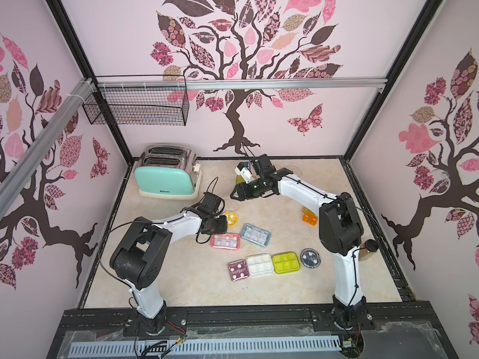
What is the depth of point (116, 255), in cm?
49.0
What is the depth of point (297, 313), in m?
0.785
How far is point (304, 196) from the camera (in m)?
0.627
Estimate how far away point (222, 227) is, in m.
0.854
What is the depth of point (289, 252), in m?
0.897
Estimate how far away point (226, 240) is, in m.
0.925
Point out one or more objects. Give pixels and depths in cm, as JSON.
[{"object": "blue rectangular pillbox", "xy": [253, 234], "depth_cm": 93.9}, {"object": "green lid white pillbox", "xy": [287, 263], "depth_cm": 86.4}, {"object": "dark round pillbox", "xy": [309, 257], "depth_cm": 88.2}, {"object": "clear white pillbox front", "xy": [261, 264], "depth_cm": 86.9}, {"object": "magenta small pillbox", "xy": [238, 271], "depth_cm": 84.0}, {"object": "white slotted cable duct", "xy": [131, 347], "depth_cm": 70.7}]
